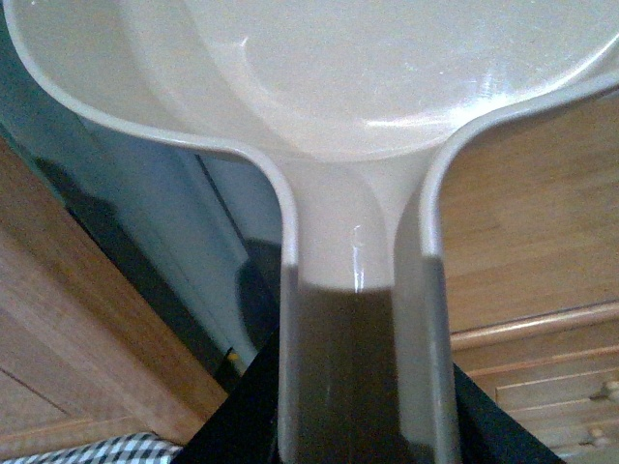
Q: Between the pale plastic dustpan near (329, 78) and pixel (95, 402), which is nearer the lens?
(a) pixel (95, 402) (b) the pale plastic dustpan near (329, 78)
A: (b)
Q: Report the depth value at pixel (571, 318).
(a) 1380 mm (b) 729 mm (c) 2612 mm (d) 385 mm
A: (d)
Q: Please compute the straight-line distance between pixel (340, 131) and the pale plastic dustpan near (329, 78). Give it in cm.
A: 2.4 cm.
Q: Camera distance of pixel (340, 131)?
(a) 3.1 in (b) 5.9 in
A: (b)
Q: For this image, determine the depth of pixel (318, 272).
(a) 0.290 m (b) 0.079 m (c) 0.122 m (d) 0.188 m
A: (b)
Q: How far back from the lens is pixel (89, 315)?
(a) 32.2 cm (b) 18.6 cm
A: (a)
